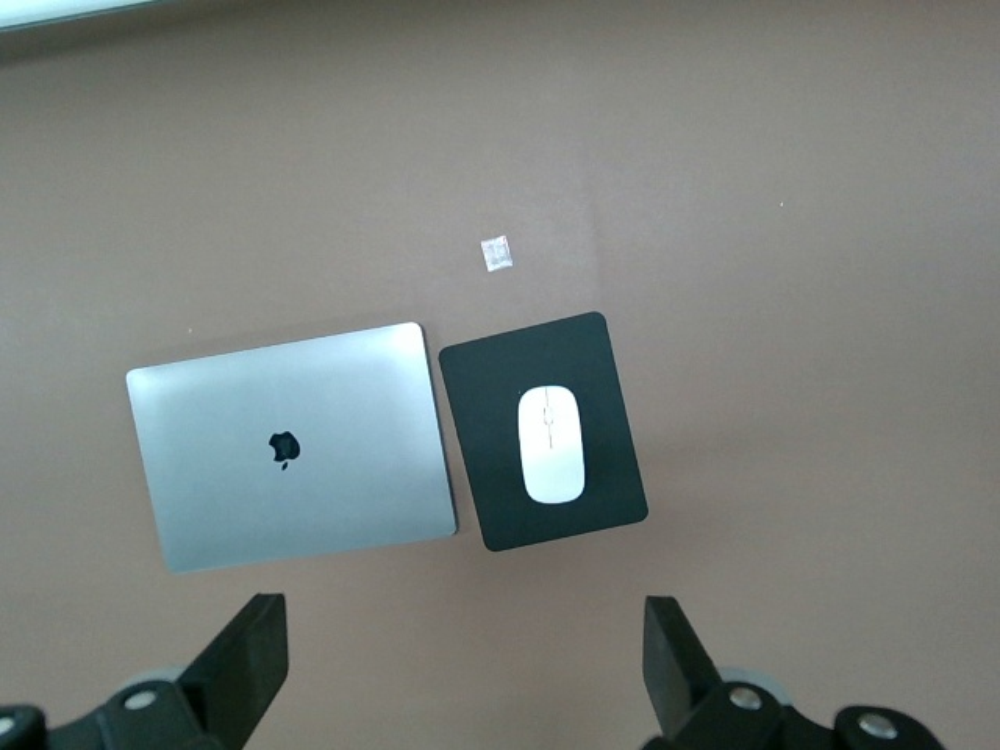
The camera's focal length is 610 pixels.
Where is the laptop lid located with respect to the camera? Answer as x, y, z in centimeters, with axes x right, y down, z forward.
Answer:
(-20.0, 6.6, 59.2)
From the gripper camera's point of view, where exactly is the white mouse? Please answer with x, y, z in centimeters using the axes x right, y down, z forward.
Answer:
(4.3, 5.2, 57.0)
